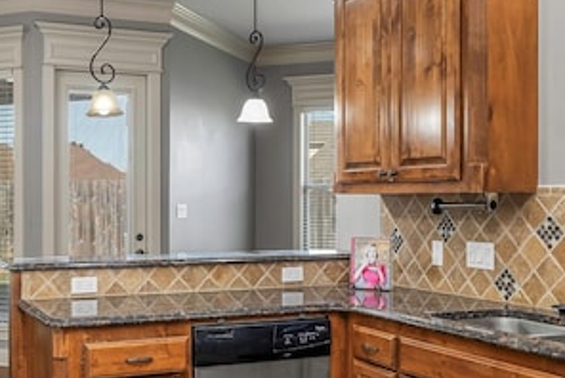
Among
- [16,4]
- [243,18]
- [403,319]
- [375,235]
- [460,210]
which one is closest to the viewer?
[403,319]

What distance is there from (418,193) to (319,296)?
646 mm

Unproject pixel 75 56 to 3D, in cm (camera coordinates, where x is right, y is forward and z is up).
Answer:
(-172, 598, 110)

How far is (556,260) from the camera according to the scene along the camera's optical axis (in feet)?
9.71

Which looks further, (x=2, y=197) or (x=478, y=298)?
(x=2, y=197)

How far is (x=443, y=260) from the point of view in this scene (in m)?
3.51

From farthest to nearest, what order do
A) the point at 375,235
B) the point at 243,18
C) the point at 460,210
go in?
the point at 243,18 → the point at 375,235 → the point at 460,210

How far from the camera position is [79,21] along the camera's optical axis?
237 inches

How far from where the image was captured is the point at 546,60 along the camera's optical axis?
304cm

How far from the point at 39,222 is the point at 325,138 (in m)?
3.44

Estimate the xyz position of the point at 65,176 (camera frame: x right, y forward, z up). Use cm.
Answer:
(-180, 595, 10)

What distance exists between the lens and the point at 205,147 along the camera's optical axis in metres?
7.05

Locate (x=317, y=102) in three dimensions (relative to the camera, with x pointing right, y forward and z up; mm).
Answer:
(364, 8105, 936)

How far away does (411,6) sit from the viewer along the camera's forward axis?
126 inches

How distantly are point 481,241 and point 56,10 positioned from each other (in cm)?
415

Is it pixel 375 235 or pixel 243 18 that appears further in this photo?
pixel 243 18

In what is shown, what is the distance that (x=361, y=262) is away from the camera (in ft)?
12.1

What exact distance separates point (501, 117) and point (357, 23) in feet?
2.94

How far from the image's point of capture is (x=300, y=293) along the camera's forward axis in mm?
3520

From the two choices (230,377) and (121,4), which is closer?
(230,377)

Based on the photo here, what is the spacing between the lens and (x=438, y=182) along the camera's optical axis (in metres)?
3.06

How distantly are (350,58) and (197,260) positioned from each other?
121cm

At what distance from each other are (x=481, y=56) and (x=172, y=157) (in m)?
3.90
